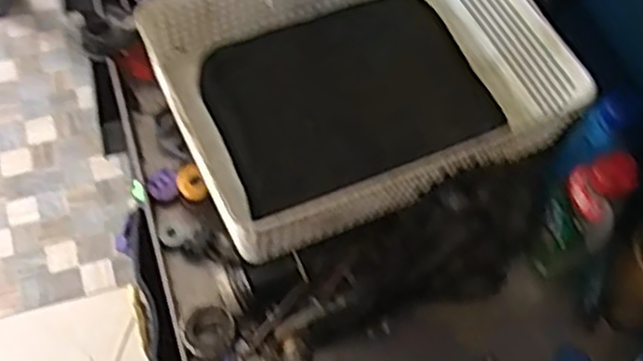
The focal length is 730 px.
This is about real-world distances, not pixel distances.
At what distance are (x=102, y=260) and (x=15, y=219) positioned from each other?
0.712 ft

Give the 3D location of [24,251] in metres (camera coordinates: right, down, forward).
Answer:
(-0.634, 0.151, 1.517)

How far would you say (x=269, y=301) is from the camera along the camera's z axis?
0.623 metres

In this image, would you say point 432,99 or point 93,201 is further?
point 93,201

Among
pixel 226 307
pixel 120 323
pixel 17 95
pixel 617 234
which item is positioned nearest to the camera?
pixel 226 307

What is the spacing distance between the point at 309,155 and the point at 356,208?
0.313 feet

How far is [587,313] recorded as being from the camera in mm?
671

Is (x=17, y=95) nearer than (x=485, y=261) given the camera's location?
No

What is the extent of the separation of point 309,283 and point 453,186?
0.154m

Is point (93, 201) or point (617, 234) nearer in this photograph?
point (617, 234)

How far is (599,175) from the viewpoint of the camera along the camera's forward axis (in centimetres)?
56.8

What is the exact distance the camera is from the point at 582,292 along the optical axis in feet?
2.173

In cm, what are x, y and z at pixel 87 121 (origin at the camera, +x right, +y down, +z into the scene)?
(-55.1, -14.0, 168.3)

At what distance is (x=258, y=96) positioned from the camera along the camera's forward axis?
667 mm

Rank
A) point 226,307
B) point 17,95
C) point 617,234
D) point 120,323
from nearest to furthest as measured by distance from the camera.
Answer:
point 226,307, point 617,234, point 120,323, point 17,95

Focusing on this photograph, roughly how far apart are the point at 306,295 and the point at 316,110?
0.166 meters

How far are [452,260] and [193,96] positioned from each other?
0.288m

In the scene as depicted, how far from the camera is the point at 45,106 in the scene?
1.687 m

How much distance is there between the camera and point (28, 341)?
1472 mm

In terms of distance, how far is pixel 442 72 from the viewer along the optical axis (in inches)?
26.34

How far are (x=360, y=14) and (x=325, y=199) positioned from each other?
24.3cm

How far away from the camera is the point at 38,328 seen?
1477 millimetres

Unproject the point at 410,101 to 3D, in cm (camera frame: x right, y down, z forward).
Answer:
(7.8, -7.0, 65.5)
